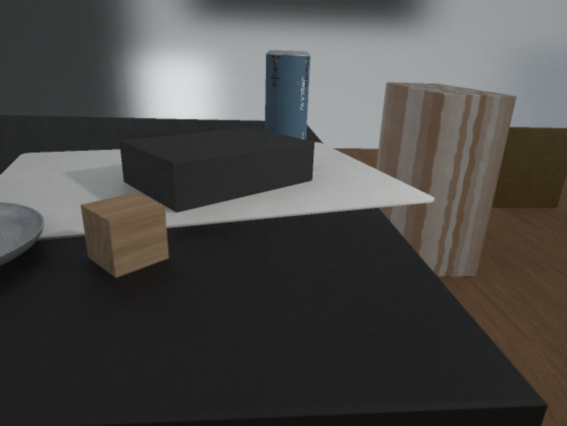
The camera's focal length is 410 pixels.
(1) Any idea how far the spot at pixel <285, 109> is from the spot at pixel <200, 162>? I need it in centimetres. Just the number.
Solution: 17
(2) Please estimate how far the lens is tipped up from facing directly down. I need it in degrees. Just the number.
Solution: 69
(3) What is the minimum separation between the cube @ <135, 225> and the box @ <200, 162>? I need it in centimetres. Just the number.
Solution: 6
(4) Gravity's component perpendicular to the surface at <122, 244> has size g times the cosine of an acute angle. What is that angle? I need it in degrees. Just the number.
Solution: 90
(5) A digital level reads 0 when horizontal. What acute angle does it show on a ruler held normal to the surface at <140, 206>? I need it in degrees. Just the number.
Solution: 90
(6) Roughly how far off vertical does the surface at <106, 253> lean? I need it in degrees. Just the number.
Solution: 0
